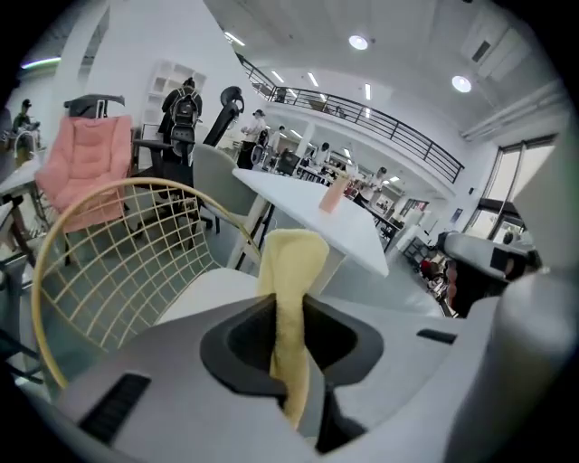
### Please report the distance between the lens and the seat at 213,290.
about 347 mm

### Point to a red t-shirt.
not visible

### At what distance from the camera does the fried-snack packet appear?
fried-snack packet not found

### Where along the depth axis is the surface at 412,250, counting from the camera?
about 3466 mm

